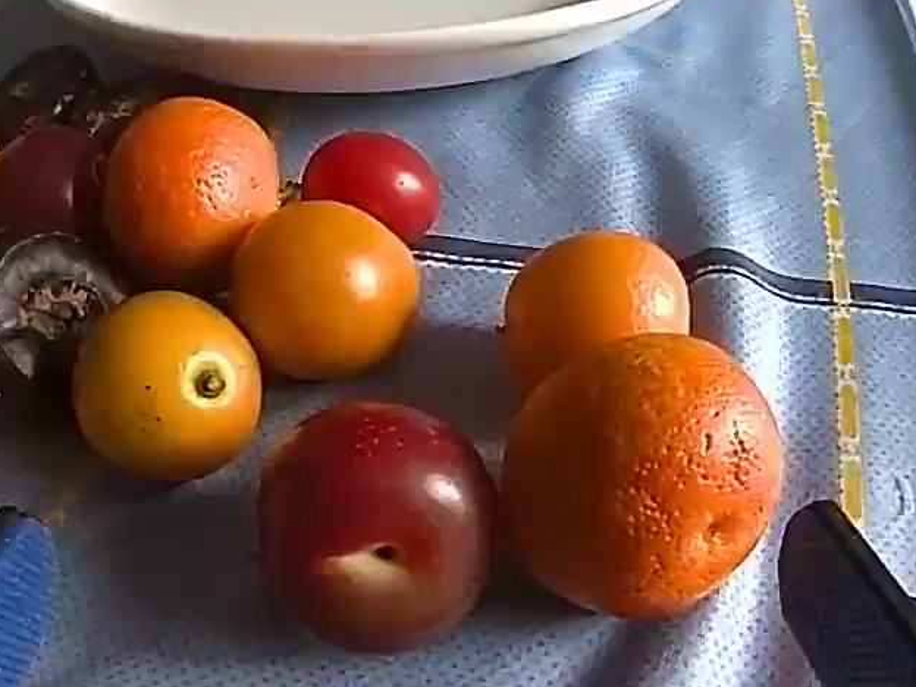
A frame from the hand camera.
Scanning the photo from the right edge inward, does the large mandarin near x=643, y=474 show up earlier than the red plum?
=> yes
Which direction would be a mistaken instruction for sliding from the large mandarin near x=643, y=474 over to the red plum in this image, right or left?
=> right
